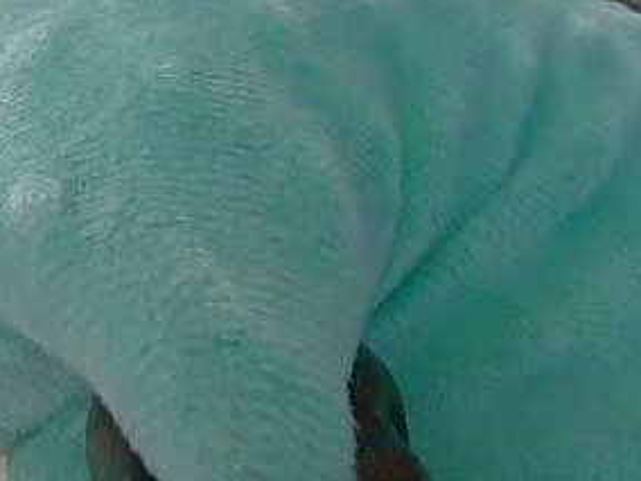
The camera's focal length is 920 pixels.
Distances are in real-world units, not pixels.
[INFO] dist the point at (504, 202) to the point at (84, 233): 6.3 cm
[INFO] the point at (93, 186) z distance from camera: 8.3 cm
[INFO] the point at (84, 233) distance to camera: 7.9 cm
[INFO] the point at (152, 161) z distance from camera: 8.4 cm
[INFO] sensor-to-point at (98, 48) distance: 10.0 cm
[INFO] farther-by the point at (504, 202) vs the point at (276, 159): 3.7 cm
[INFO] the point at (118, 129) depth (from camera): 8.8 cm
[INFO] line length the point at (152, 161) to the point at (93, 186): 0.6 cm
